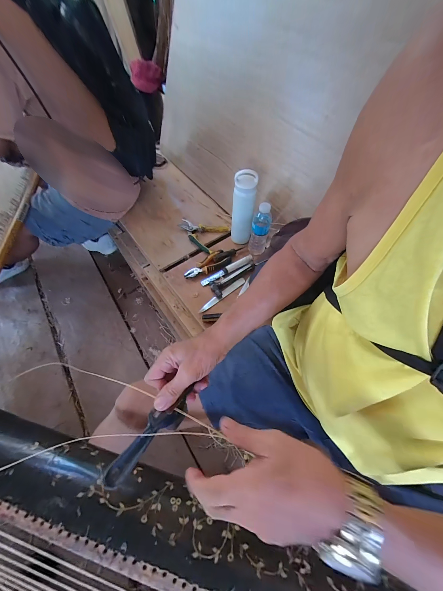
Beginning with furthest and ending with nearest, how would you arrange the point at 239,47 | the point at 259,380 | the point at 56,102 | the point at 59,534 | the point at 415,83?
the point at 56,102 → the point at 239,47 → the point at 259,380 → the point at 59,534 → the point at 415,83

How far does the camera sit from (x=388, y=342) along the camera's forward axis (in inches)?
7.91

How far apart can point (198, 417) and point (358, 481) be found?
0.303m

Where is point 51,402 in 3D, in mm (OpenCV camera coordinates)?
(-589, 369, 767)

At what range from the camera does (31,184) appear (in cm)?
80.5

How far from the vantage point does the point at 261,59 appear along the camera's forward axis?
0.562m

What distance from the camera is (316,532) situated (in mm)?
187

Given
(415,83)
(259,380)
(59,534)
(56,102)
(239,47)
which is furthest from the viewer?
(56,102)

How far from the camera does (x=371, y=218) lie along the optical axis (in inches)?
7.53

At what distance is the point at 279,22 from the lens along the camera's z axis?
43.3 cm

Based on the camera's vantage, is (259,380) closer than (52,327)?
Yes

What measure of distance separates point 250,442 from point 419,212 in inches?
10.17

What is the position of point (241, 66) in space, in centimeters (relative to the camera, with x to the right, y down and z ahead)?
(5.3, -60.0, 58.0)

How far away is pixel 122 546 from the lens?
267 millimetres

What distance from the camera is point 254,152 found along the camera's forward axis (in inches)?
25.39

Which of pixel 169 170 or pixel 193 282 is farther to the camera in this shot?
pixel 169 170

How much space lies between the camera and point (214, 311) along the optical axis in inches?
24.81

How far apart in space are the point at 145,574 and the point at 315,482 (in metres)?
0.243

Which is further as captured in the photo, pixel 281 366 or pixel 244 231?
pixel 244 231

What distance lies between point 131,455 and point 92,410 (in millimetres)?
638

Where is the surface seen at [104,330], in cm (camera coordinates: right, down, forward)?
(-48.1, 14.5, 90.9)

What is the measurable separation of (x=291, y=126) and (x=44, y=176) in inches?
26.75

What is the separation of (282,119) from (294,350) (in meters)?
0.561
